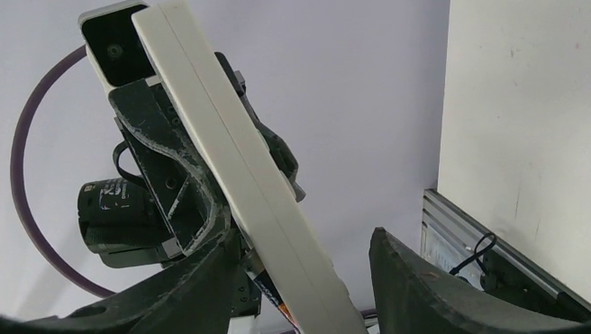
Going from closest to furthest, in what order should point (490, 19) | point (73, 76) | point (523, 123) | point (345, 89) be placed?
point (523, 123) < point (490, 19) < point (73, 76) < point (345, 89)

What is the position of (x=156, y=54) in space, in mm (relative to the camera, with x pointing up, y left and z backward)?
(39, 48, -137)

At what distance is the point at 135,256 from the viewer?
0.295m

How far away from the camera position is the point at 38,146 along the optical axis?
60.5 cm

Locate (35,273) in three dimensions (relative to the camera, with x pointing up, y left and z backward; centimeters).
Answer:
(-18.4, 44.8, -67.7)

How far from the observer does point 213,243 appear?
0.389 feet

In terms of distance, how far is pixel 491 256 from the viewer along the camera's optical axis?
1.824ft

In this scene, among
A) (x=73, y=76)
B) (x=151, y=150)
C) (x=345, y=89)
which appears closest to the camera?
(x=151, y=150)

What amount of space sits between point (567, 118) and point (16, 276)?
85.3 cm

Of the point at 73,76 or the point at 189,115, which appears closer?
the point at 189,115

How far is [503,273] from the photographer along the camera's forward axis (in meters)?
0.531

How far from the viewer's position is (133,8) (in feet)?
0.791

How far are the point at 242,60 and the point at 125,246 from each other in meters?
0.413

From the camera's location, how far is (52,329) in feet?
0.140

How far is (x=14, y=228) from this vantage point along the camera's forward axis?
2.111ft

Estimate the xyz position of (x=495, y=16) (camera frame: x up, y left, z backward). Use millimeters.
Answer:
(199, -264, -510)

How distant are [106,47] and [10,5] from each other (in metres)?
0.434

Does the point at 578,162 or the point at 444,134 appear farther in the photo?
the point at 444,134

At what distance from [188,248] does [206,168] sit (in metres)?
0.062

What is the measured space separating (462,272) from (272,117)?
1.353ft

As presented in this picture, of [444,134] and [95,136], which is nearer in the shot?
[95,136]

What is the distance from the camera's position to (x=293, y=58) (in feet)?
2.083

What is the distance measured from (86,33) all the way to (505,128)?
0.490 m
